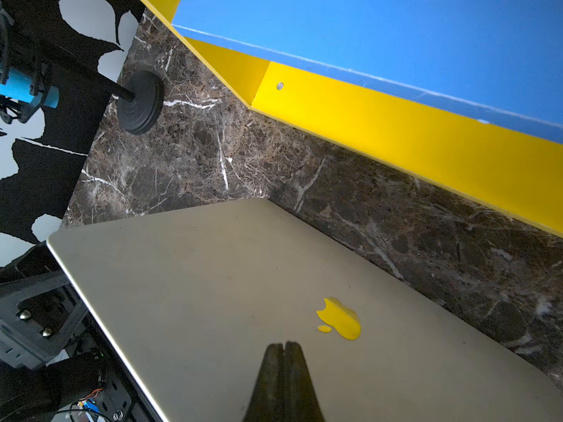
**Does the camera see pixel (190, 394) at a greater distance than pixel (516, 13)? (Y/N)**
N.

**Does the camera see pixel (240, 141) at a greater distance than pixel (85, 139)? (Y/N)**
N.

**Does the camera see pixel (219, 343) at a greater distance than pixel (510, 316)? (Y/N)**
N.

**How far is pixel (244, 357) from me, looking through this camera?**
10 centimetres.

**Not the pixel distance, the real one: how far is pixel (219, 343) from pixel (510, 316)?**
25 centimetres.

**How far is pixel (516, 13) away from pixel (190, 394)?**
20 centimetres.

